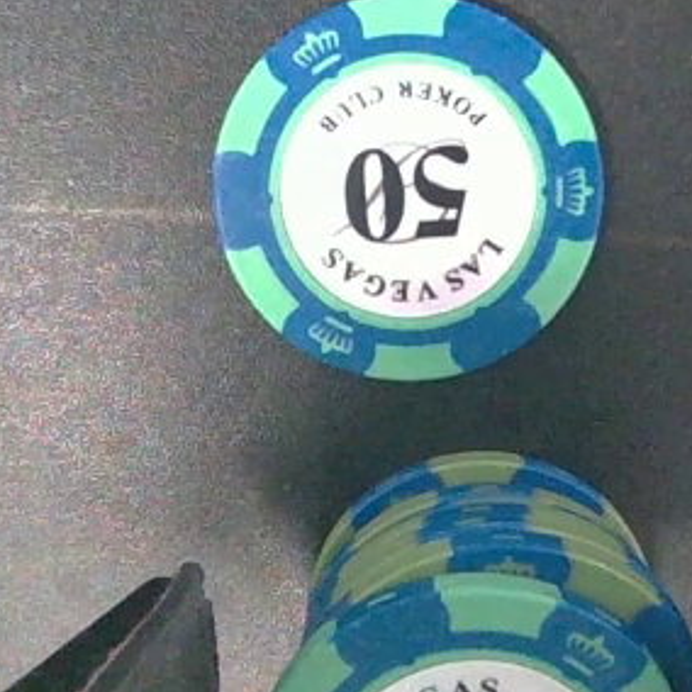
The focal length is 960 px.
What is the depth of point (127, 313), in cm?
10.3
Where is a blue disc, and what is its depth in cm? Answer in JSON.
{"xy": [408, 169], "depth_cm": 9.7}
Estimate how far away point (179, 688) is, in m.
0.084
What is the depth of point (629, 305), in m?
0.104
